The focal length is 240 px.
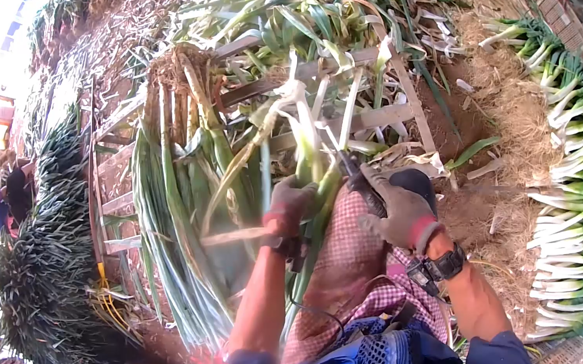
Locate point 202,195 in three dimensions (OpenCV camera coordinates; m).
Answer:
(-0.213, 0.030, 0.546)

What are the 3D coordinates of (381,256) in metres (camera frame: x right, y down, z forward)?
(0.175, 0.139, 0.419)

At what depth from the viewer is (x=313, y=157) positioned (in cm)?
50.8

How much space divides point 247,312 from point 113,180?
46.44 inches

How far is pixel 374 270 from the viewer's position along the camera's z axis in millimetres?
407

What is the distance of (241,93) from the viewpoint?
60.9cm

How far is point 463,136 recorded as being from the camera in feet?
2.37

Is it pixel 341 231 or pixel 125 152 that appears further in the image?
pixel 125 152

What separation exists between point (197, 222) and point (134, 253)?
30.60 inches

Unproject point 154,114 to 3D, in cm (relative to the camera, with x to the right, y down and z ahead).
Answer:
(-38.6, -20.1, 58.5)

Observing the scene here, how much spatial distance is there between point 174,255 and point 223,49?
611 mm

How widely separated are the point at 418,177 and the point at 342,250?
205mm

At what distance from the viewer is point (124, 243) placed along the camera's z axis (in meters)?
0.64

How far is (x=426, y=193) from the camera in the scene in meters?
0.40

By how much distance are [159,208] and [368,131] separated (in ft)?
2.25

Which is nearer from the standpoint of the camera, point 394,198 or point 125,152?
point 394,198

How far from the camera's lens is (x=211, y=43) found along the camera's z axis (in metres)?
0.83

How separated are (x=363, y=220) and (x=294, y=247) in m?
0.13

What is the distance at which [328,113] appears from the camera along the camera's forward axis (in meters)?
0.80

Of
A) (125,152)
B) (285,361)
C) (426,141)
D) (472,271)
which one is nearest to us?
(472,271)

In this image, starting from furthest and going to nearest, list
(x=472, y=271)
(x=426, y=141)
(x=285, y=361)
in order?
(x=426, y=141), (x=285, y=361), (x=472, y=271)

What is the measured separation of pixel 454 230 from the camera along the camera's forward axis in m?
0.71
